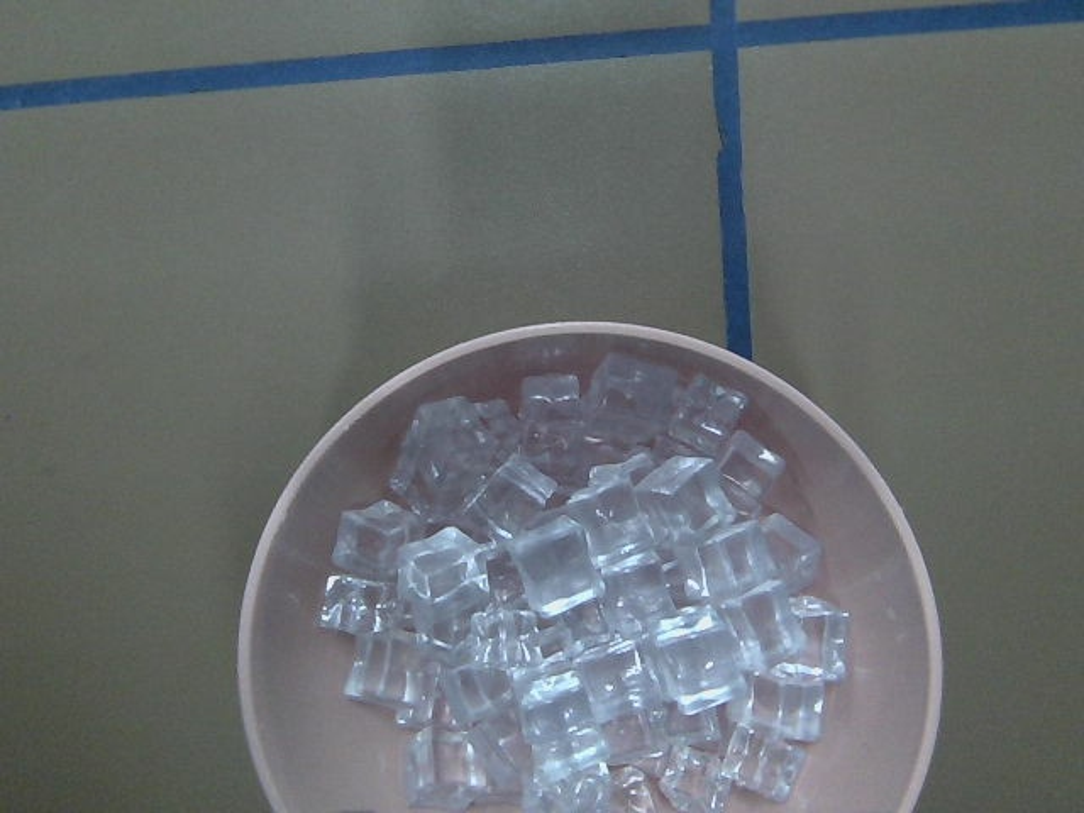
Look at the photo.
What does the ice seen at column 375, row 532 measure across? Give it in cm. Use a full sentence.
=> A grasp on the ice seen at column 375, row 532 requires a jaw opening of about 2.2 cm.
